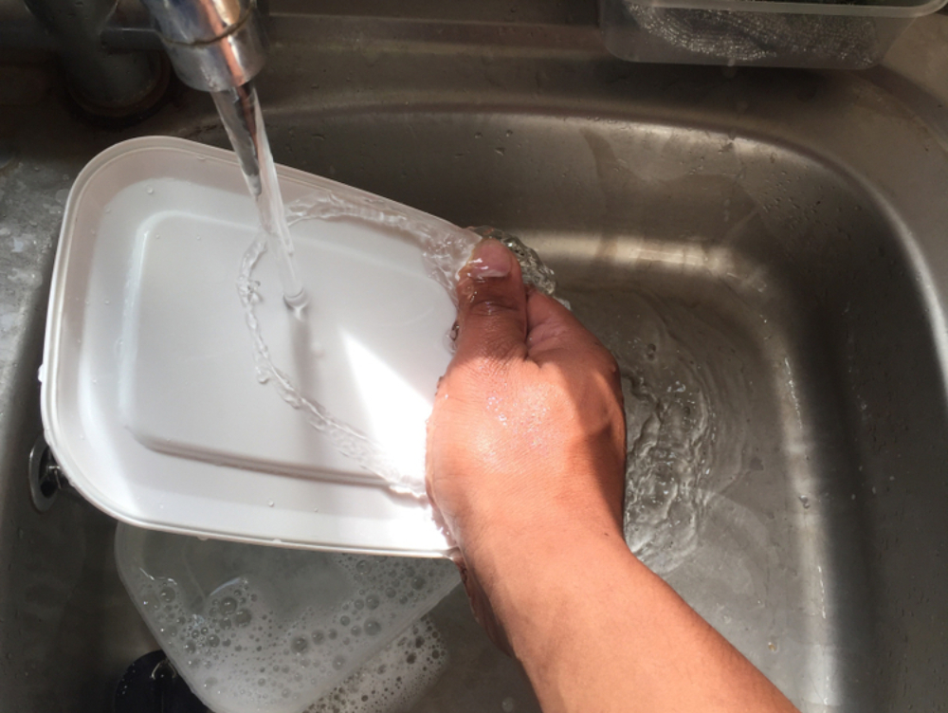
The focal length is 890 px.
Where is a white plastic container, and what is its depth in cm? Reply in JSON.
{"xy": [196, 356], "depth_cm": 37.0}
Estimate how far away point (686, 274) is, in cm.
52.8
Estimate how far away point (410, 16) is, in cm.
44.7
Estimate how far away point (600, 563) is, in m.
0.333
